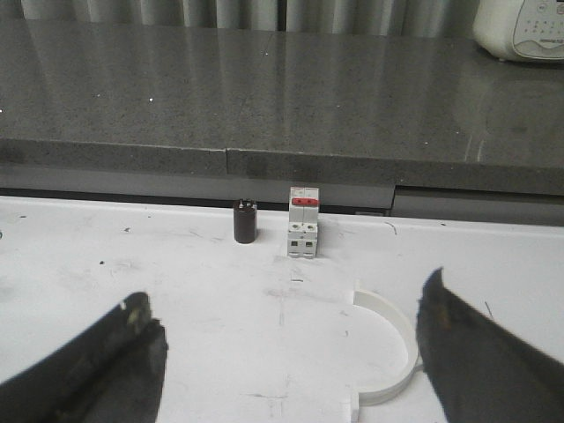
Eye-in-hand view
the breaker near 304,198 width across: 0.034 m.
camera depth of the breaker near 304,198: 0.515 m.
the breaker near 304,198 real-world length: 0.083 m.
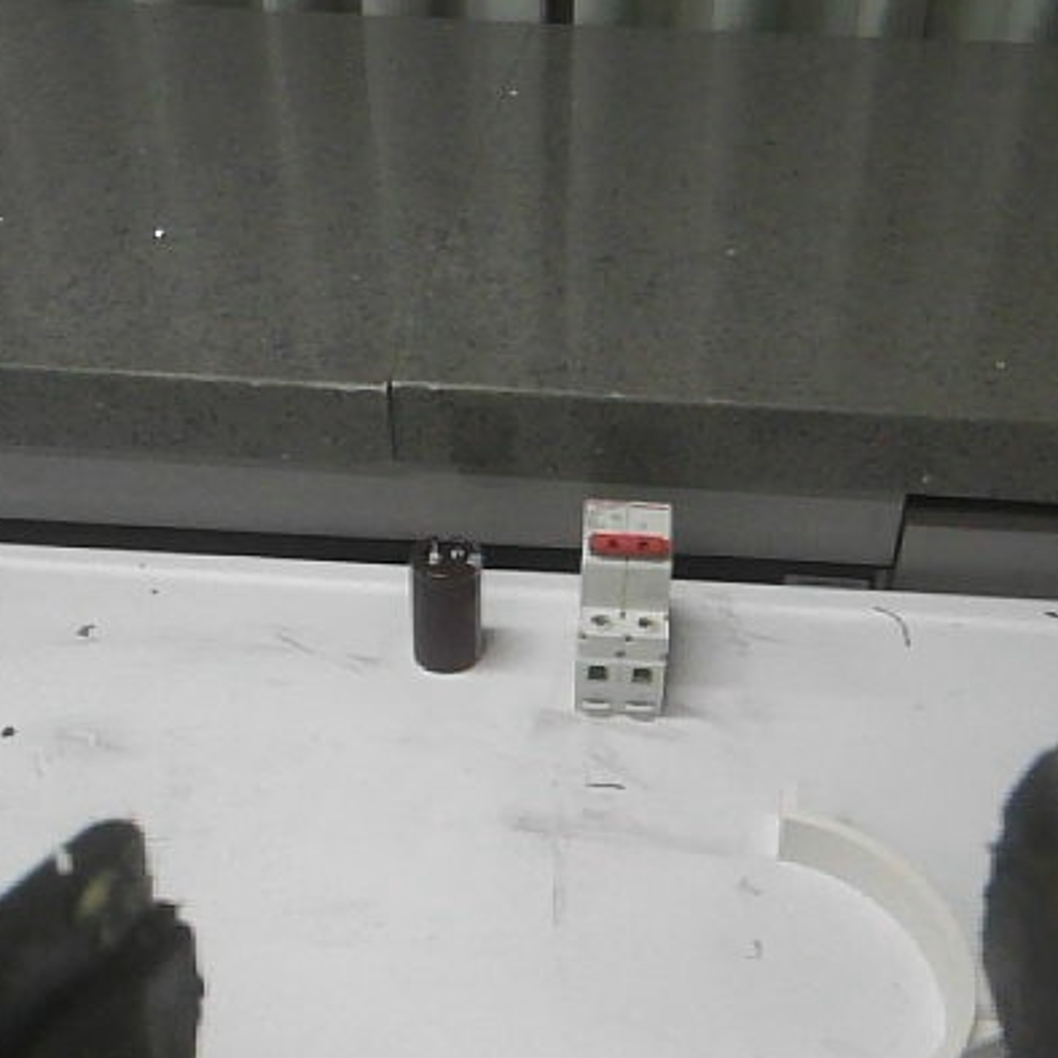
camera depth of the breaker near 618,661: 0.516 m.
